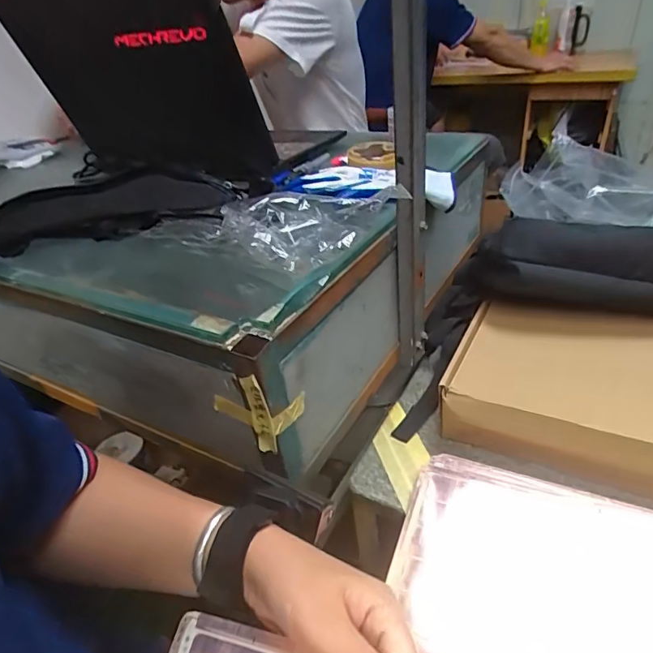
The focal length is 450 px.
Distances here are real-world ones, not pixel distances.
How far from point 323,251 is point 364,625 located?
0.871 ft

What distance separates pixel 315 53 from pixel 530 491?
0.940 m

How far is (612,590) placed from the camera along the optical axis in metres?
0.388

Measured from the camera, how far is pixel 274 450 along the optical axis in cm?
38.9

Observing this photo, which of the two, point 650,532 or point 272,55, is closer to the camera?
point 650,532

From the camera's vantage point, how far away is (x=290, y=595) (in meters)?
0.254

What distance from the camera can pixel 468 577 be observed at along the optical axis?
42.3cm

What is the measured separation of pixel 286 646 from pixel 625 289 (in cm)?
52.6

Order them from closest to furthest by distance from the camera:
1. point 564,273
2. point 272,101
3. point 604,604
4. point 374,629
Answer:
point 374,629
point 604,604
point 564,273
point 272,101

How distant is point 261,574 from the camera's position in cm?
27.2

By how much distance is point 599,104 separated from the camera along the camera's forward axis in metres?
1.625

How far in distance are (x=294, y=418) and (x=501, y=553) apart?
244 mm

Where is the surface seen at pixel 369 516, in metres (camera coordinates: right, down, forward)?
(0.052, 0.227, 0.533)

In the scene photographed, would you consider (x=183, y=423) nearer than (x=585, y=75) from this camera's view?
Yes

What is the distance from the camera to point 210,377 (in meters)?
0.384

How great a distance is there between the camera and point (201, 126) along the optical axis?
64.6 cm

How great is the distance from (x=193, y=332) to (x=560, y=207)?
0.665 meters

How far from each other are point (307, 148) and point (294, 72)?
398 mm

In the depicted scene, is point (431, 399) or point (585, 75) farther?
point (585, 75)

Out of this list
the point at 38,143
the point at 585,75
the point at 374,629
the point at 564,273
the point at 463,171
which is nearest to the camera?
the point at 374,629

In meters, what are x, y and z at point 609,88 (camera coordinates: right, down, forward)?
(0.996, -0.833, 1.562)

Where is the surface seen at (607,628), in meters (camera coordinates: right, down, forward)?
(0.245, 0.264, 0.375)

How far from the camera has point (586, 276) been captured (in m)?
0.539
